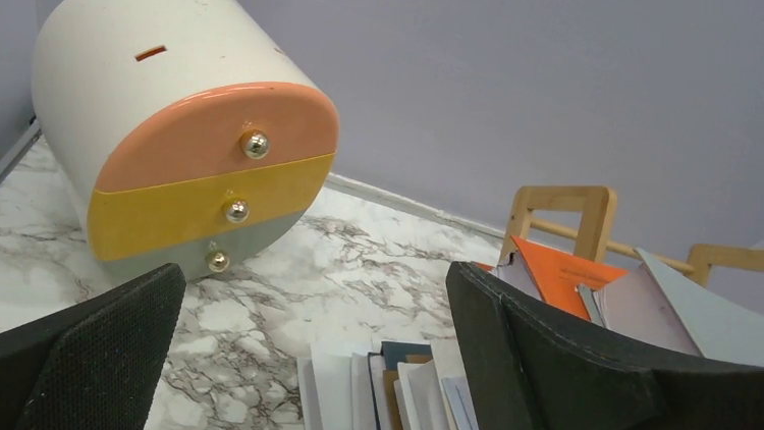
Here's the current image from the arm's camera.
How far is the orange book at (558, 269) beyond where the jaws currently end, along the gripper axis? 2.6 in
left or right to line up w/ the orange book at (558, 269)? right
